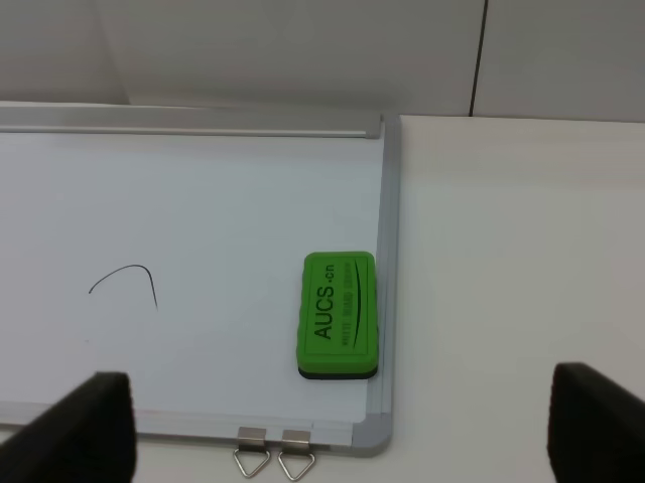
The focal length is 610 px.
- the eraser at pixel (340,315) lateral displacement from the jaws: Right 0.7 inches
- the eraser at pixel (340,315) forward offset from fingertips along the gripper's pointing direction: 12.1 inches
